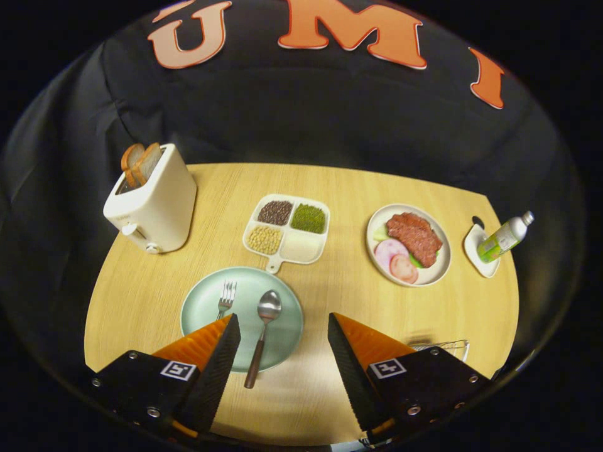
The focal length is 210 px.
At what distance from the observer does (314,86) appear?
41.7 centimetres

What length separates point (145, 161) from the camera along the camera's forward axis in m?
0.282

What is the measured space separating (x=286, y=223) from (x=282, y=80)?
440 mm

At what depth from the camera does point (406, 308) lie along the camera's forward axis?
0.318m

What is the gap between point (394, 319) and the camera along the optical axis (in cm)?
30.5

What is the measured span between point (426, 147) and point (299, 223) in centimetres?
49.5

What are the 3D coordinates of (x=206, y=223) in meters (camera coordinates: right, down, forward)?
(-0.215, -0.009, 0.436)

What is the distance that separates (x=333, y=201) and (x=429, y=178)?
43.2 cm

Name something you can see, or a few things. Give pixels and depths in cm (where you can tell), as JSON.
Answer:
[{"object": "wire cutlery holder", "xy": [446, 346]}, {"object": "plate", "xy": [204, 298], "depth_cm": 31.1}, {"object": "spoon", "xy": [261, 336], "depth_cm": 27.7}]

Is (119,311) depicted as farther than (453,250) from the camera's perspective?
No

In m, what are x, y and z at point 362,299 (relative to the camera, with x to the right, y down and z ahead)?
(0.110, 0.148, 0.332)

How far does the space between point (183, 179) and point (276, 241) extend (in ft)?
0.882

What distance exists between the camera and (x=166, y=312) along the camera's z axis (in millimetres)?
293

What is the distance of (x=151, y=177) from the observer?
28.4cm

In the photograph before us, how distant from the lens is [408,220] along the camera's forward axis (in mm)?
412

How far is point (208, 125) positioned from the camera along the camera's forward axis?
1.930 feet

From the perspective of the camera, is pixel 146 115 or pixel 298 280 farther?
pixel 146 115
